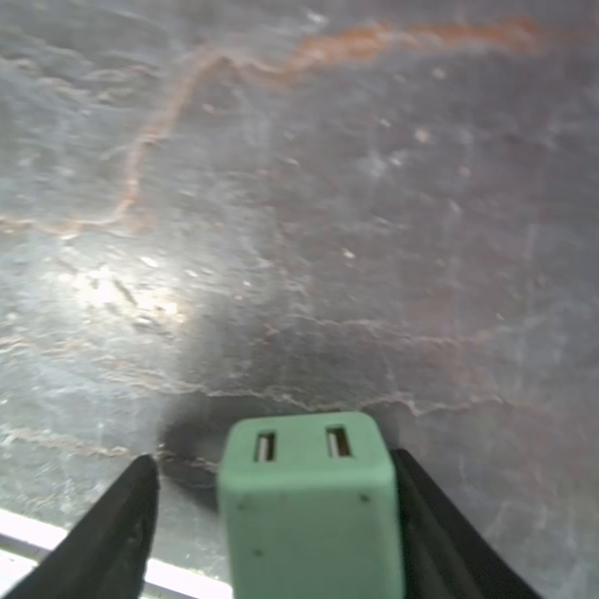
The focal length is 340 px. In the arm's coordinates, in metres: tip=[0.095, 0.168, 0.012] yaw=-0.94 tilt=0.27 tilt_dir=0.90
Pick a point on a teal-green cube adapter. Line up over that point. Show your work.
Teal-green cube adapter: at (307, 470)
Where the gripper would land: (269, 481)
Offset right in the image ≈ 0.009 m
Offset up in the image ≈ 0.018 m
Image right, in the arm's axes = (cos(yaw), sin(yaw)) = (cos(-0.94), sin(-0.94)) = (0.590, -0.808)
Image up, in the arm's axes = (-sin(yaw), cos(yaw)) = (0.808, 0.590)
Move = offset right × image right + offset up × image up = 0.009 × (0.590, -0.808) + 0.018 × (0.808, 0.590) = (0.020, 0.003) m
Target = tip + move = (0.095, 0.168) + (0.020, 0.003) = (0.115, 0.171) m
Distance to move = √(0.020² + 0.003²) = 0.02022 m
Lined up before moving (within 0.02 m)? 0.02022 ≥ 0.02, so no
